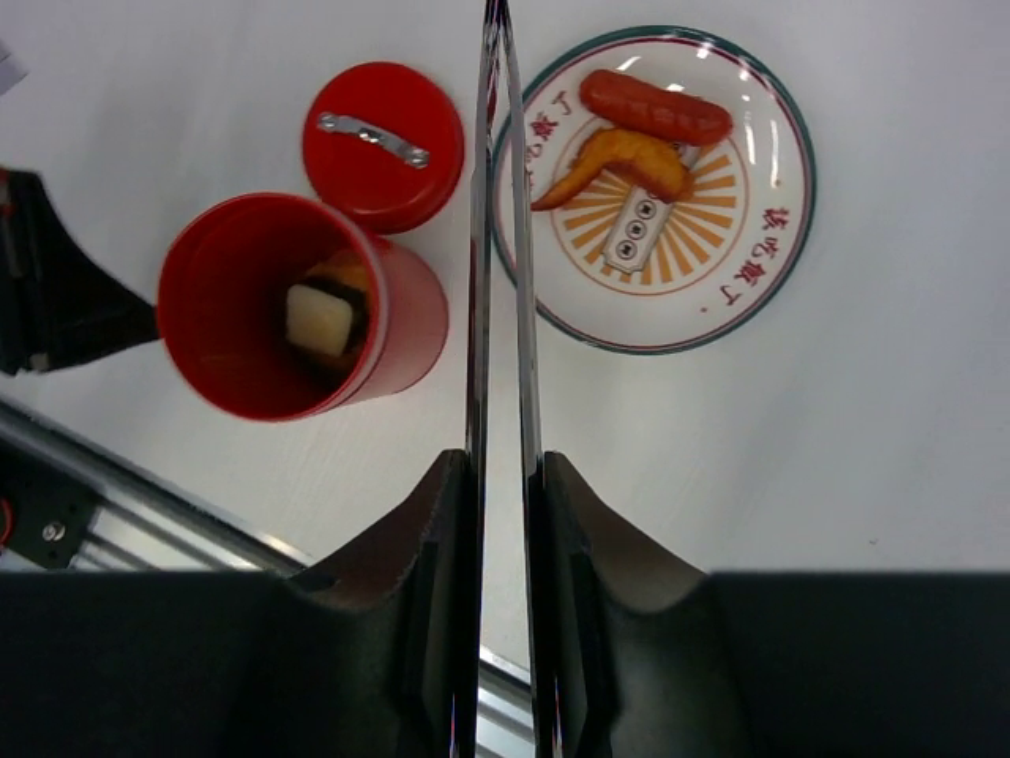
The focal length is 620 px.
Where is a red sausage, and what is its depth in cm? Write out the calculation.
Pixel: (679, 117)
Endpoints: (580, 86), (726, 134)
Apparent size = √((726 − 580)² + (134 − 86)²) = 154 px
Actual size ≈ 9.1 cm
Depth = focal length × actual size ÷ apparent size = 620 × 9.1 ÷ 154 = 36.6 cm
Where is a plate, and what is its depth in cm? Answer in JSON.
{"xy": [639, 275], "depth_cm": 40.0}
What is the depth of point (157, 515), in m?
0.457
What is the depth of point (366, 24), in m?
0.414
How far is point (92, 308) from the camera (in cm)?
33.7
